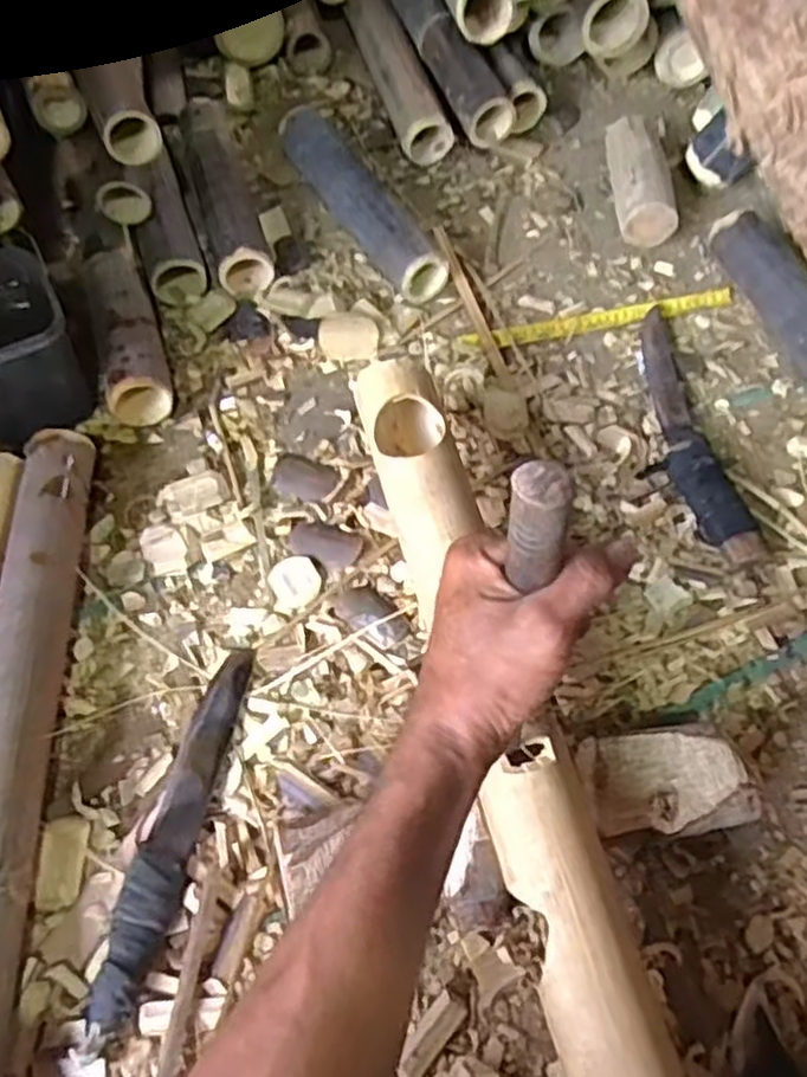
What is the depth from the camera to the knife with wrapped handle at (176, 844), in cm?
57.6
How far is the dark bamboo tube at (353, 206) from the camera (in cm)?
86.1
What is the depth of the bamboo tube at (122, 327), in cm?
75.8
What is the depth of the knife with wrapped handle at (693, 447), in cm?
75.5
